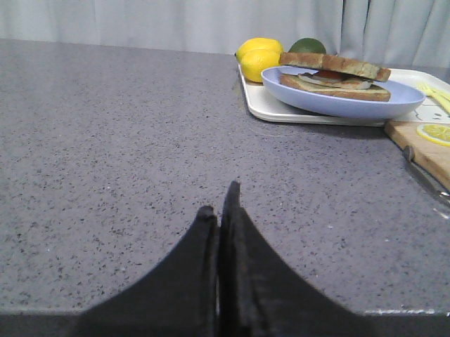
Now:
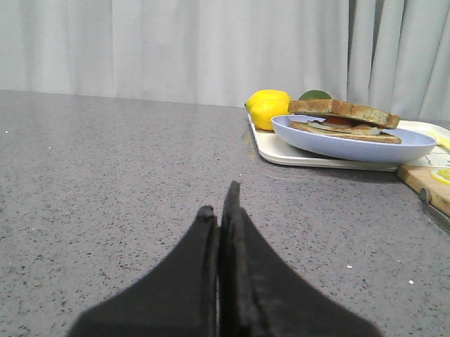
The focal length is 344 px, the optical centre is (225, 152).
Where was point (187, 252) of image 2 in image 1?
on the gripper
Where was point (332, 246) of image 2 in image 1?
[315, 207]
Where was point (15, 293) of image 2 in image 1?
[14, 260]
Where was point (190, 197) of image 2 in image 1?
[180, 159]
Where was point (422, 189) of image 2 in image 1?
[406, 147]
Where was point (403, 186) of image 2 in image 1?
[389, 142]
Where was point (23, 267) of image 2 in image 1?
[19, 235]
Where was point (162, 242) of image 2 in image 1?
[153, 206]
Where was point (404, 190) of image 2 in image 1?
[389, 146]
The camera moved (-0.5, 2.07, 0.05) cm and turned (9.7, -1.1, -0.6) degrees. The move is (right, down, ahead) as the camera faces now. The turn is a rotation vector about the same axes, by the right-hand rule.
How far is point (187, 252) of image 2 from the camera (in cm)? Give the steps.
Match in image 1: it moves with the camera, so can't triangulate
Depth by eye ≈ 8.4 cm
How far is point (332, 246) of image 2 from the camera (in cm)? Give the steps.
Match in image 1: (315, 207)
Lens distortion: small
Corrected for the turn = (315, 207) rotated by (-9.7, 1.1, 0.6) degrees = (325, 271)
Shift in y = 271 − 246 = 25 px
Pixels from centre = 271 − 152 = 119 px
Depth = (focal length × move down − pixels from centre × move ahead) / shift = (344 × 2.07 − 119 × 0.05) / 25 = (712.08 − 5.95) / 25 = 706.13 / 25 = 28.2 cm
